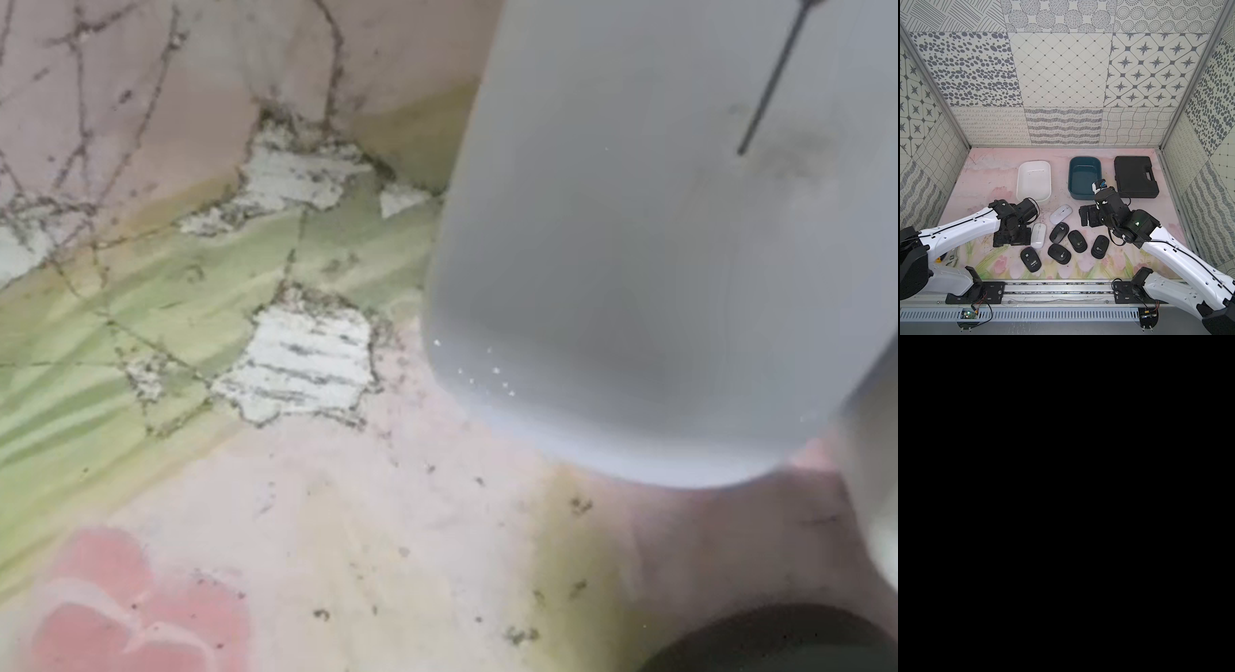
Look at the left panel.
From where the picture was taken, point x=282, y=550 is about 163 millimeters away.
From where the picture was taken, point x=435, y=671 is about 171 millimeters away.
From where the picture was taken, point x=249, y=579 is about 167 millimeters away.
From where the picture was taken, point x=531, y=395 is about 115 millimeters away.
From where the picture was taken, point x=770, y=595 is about 156 millimeters away.
